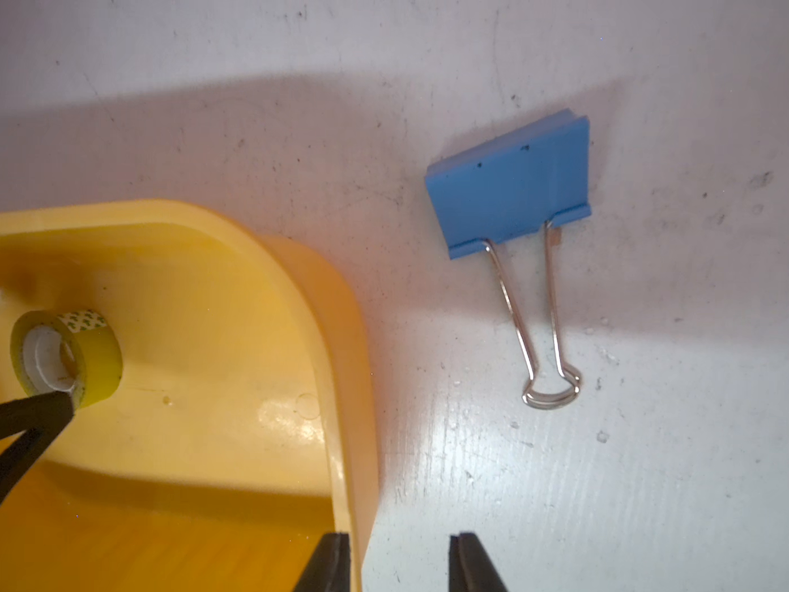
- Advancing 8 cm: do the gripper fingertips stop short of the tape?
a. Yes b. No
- a.
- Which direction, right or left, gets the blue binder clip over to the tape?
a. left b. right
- a.
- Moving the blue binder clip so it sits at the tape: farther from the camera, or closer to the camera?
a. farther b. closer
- a.
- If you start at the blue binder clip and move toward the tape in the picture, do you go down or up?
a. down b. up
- a.
